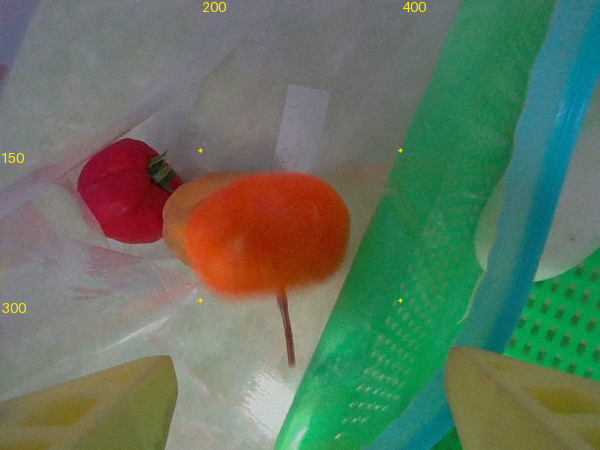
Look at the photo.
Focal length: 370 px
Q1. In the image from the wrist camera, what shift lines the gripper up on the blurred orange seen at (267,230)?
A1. Left by 1.4 centimetres; up by 1.7 centimetres

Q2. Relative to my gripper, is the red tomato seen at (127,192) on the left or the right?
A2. Left

